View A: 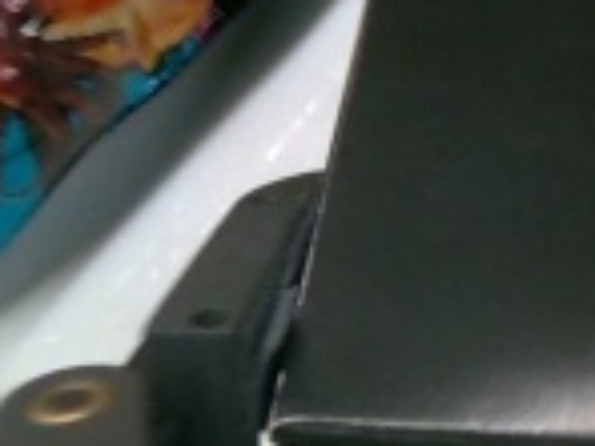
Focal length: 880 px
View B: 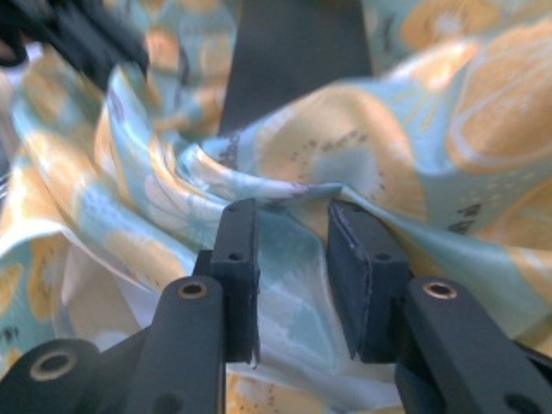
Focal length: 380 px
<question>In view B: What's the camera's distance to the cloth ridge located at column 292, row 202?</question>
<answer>10.2 centimeters</answer>
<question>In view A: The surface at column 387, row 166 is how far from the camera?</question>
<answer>8.7 centimeters</answer>
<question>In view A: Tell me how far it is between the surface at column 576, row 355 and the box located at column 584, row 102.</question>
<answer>3.0 centimeters</answer>
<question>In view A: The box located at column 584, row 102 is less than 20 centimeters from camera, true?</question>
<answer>Yes</answer>
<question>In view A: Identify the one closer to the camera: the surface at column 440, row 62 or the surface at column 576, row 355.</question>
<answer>The surface at column 576, row 355</answer>
